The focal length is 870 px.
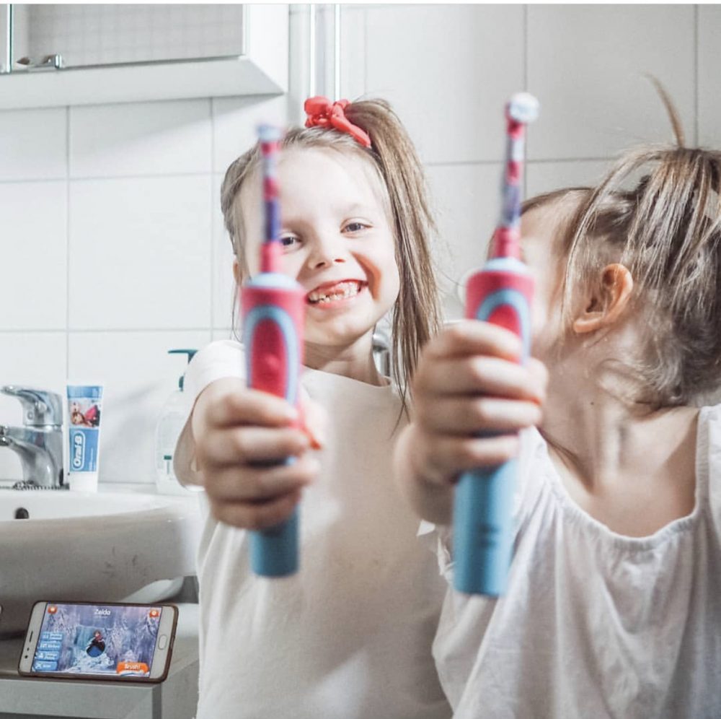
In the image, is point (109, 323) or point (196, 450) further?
point (109, 323)

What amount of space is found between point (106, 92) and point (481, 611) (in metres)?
0.77

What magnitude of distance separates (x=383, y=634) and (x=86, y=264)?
708 mm

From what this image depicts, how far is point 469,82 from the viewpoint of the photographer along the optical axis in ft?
3.14

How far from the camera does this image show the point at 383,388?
51 centimetres

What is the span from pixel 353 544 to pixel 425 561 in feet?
0.18

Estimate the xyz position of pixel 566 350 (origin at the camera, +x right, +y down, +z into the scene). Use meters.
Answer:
(0.10, 0.00, 0.44)

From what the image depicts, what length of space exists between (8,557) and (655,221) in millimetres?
525

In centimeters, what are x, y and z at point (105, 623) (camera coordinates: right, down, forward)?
(-20, 21, 68)

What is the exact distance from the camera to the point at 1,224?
1.09 meters

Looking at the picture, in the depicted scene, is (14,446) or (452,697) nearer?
(452,697)

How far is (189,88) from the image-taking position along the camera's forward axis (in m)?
0.98

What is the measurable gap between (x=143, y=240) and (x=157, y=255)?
26 mm

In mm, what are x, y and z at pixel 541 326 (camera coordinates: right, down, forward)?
(83, -15, 397)

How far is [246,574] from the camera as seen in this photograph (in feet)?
1.65

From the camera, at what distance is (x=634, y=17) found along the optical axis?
93 cm

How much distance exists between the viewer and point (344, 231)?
1.24ft

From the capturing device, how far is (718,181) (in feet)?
1.42

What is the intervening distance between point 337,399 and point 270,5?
592 mm

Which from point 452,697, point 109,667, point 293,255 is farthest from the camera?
point 109,667

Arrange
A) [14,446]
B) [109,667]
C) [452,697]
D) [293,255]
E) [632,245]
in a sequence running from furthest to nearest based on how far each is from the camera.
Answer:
[14,446] > [109,667] > [452,697] > [632,245] > [293,255]

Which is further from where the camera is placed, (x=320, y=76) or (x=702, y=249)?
(x=320, y=76)

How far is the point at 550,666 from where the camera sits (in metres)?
0.50
